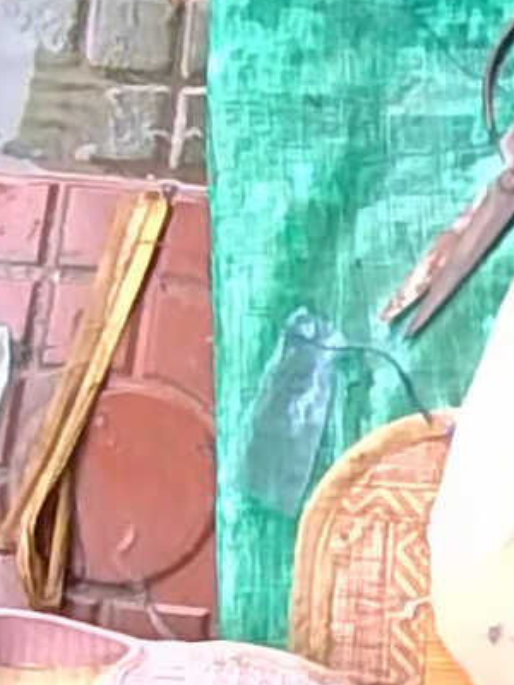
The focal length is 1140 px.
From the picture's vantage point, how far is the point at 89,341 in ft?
1.762

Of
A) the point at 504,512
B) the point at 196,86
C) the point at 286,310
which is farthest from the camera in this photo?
the point at 196,86

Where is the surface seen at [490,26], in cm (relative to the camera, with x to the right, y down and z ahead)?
(11.8, -15.9, 58.3)

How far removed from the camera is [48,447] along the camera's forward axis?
0.515m

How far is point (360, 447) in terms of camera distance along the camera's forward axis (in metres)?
0.512

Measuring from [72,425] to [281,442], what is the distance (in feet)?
0.313

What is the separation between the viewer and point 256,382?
1.675ft

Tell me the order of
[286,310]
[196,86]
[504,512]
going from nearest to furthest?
[504,512] → [286,310] → [196,86]

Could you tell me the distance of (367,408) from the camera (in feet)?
1.720

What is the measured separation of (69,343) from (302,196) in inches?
5.08

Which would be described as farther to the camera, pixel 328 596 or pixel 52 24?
pixel 52 24

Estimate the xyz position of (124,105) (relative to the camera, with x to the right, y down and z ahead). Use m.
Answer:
(-0.066, -0.118, 0.585)

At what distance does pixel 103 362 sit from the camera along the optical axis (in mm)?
534

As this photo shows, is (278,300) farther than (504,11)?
No

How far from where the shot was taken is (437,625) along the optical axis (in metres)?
0.485

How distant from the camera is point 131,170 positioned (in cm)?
57.2

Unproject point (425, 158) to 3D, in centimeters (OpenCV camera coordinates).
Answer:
(8.3, -9.0, 56.7)

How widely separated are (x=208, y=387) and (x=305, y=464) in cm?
6.1

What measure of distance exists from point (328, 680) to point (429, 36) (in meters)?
0.324

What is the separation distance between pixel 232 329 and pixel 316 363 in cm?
4.1

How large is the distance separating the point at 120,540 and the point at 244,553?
0.057 meters

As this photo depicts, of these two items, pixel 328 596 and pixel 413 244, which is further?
pixel 413 244

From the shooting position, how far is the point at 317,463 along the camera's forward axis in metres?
0.510
